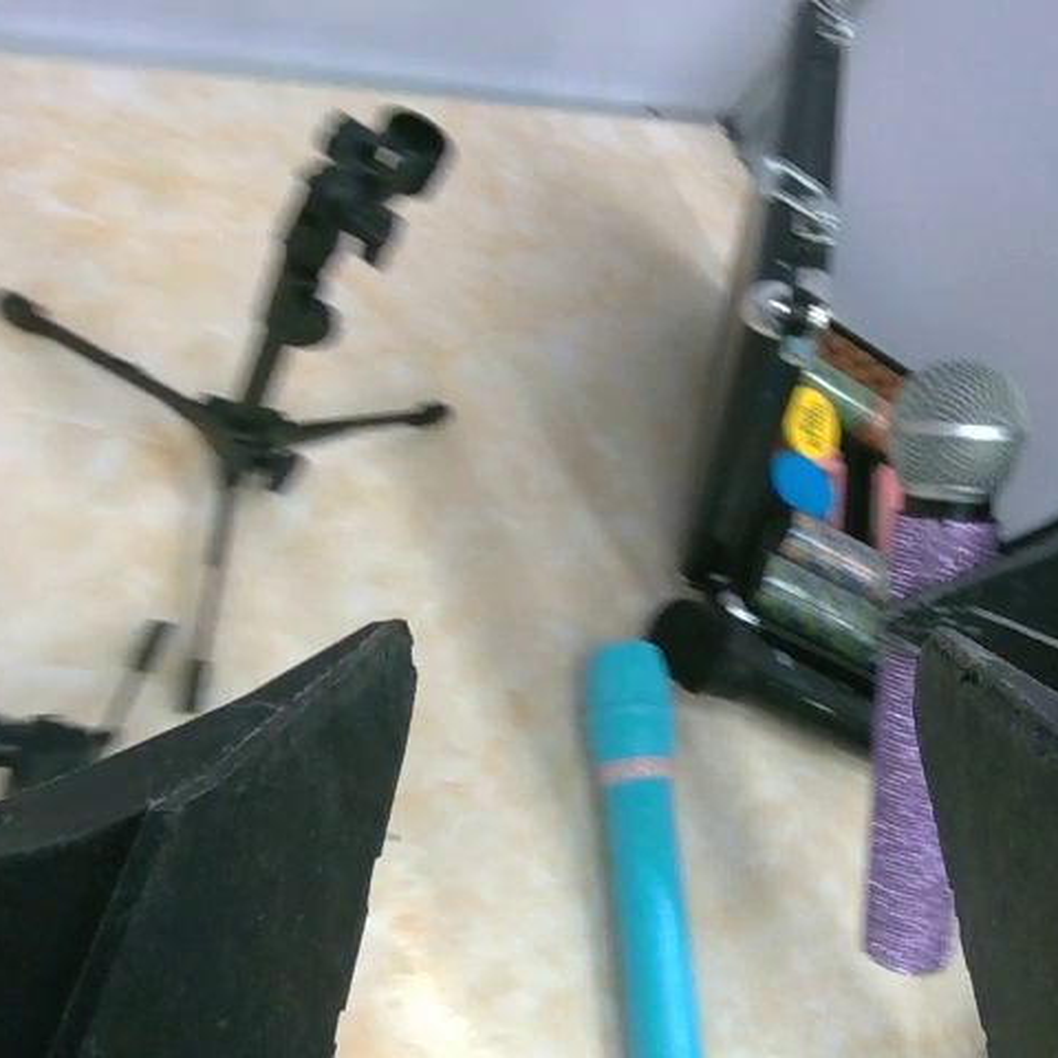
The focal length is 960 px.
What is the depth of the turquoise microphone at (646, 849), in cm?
45.3
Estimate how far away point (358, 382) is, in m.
0.523
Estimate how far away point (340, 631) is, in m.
0.452
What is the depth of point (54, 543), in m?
0.403
